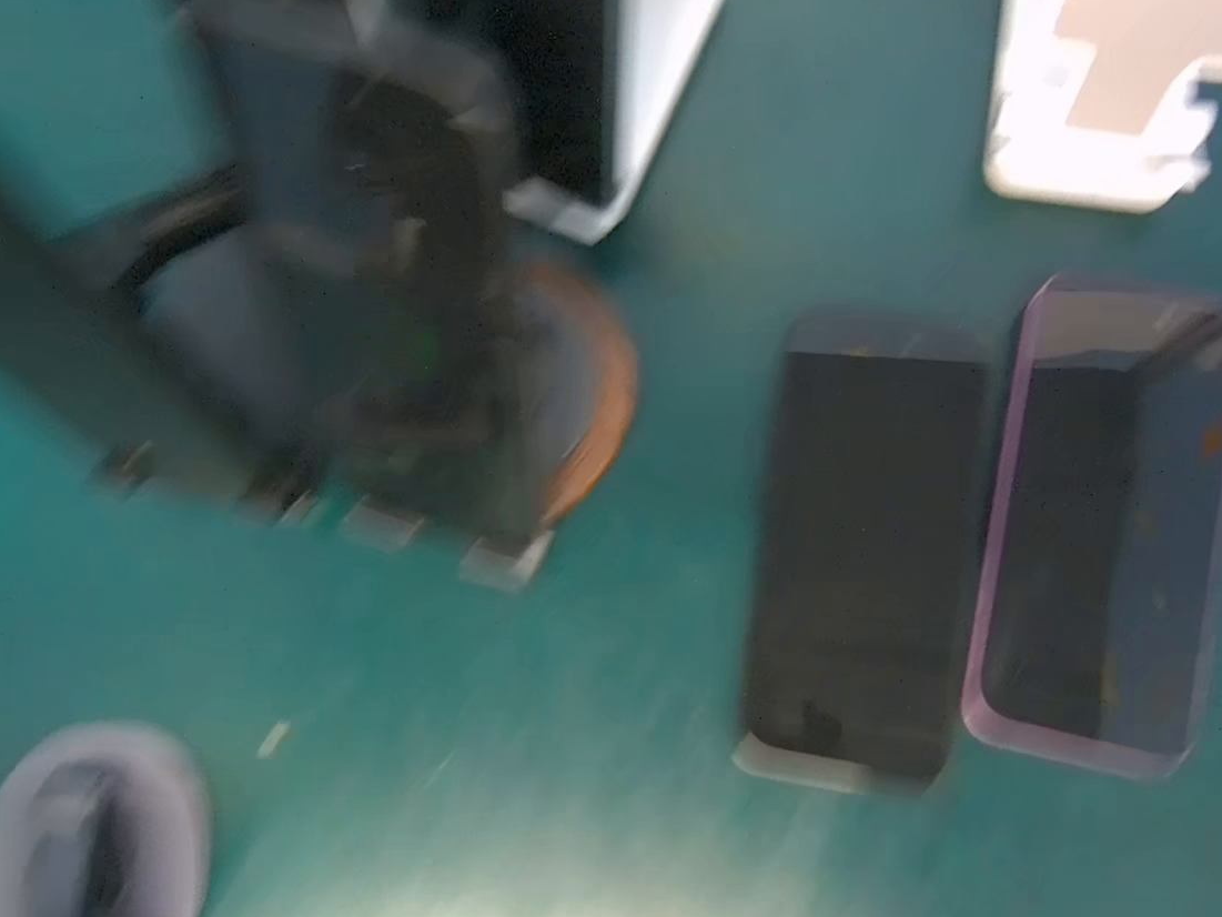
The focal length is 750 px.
> If this photo were rotated a quarter turn anticlockwise, which part would the white stand near x=1128, y=22 end up in, top or bottom?
Top
> If this photo were flipped top-to-bottom, on which side would the white stand near x=1128, y=22 appear, right or left?
Right
> Would the purple-cased phone near x=1128, y=406 mostly fit inside a crop of the image's right half?
Yes
> When shrinking the frame from the left edge only, which survives the crop longest, the purple-cased phone near x=1128, y=406 or the black phone near x=876, y=439?
The purple-cased phone
> To get the black phone near x=876, y=439 out of the picture by the shortest sideways route, do I slide it right or left?
Right
